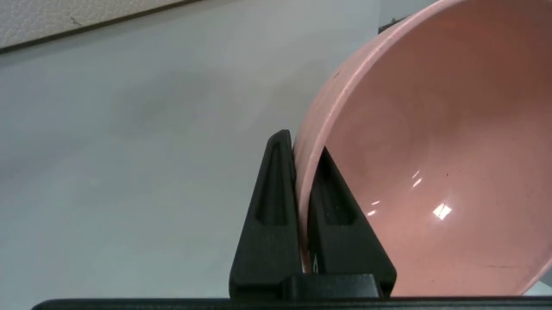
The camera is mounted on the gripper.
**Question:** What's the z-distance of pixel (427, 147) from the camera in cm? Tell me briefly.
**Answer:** 15.2 centimetres or so.

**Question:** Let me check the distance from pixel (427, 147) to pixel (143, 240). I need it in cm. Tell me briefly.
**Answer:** My estimate is 18.3 centimetres.

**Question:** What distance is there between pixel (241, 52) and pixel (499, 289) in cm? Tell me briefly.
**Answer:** ~18.1 centimetres

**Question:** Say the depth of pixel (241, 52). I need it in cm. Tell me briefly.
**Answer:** Pixel (241, 52) sits about 16.1 centimetres away.

